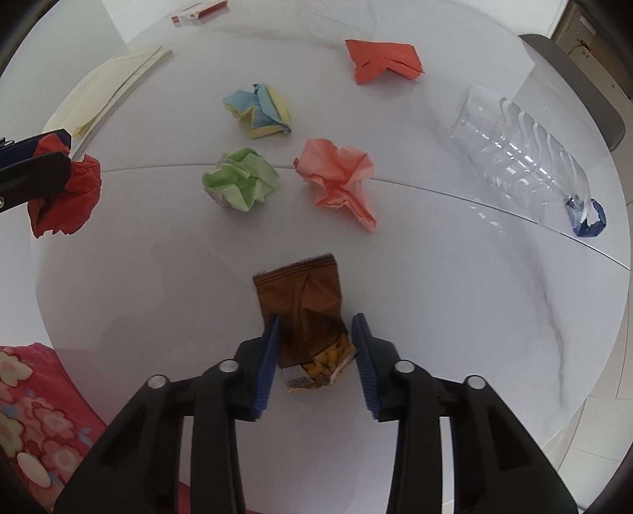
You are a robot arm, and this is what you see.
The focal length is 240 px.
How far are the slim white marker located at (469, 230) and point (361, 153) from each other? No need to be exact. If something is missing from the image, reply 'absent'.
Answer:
absent
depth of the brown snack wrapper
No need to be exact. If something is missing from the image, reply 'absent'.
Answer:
That's 5 inches.
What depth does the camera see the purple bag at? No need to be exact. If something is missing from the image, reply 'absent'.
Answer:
absent
